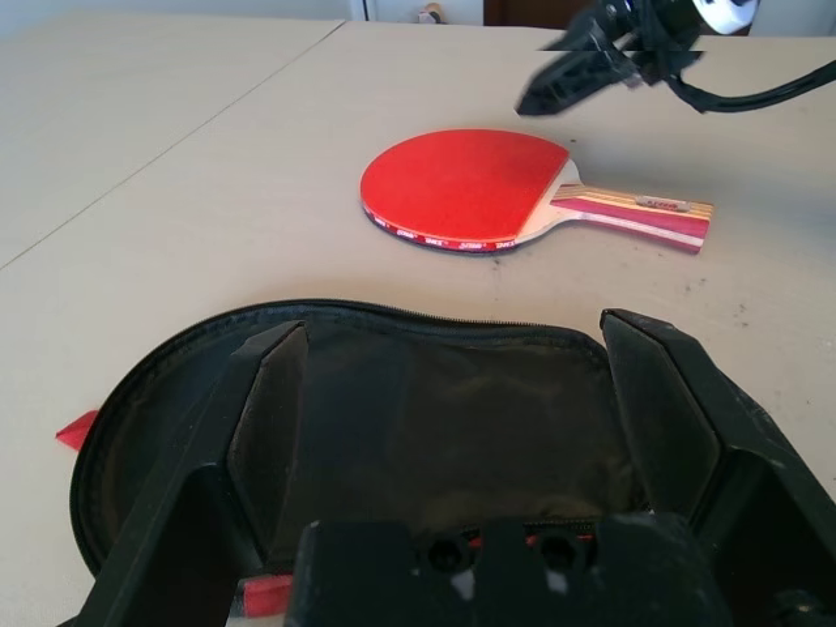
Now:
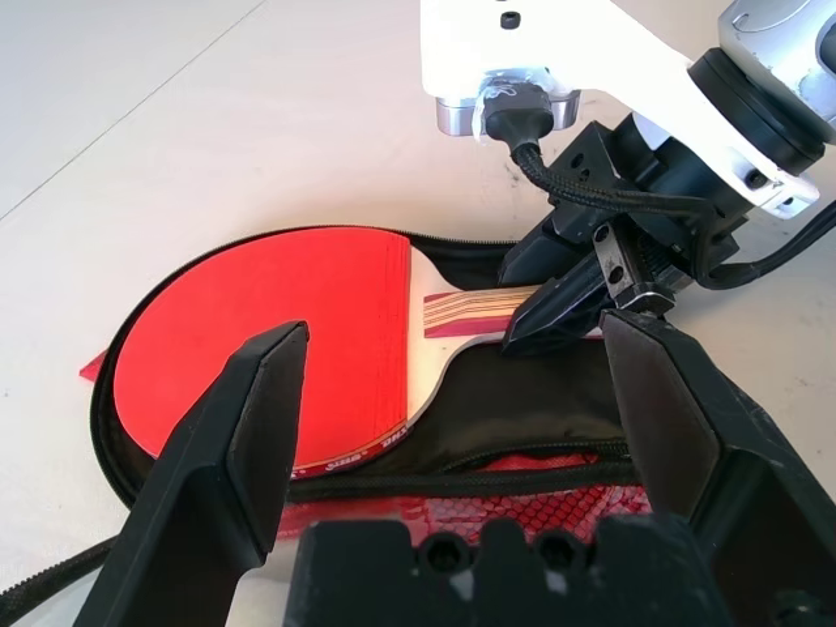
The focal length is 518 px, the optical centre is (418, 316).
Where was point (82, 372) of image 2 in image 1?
[61, 436]
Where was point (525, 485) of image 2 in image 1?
hidden
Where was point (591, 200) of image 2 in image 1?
moved
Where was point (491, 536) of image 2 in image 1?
on the gripper
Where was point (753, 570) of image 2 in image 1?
on the gripper
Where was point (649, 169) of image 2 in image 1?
moved
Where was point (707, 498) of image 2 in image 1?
on the gripper
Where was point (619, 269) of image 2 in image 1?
moved
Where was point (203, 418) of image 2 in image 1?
on the gripper
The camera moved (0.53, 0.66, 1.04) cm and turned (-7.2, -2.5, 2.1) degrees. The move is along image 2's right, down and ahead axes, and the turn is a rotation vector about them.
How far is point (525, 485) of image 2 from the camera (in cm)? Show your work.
Match in image 1: hidden, so can't triangulate
Depth ≈ 18.5 cm
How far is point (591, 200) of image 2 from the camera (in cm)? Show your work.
Match in image 1: it moved, so can't triangulate
Depth ≈ 16.5 cm
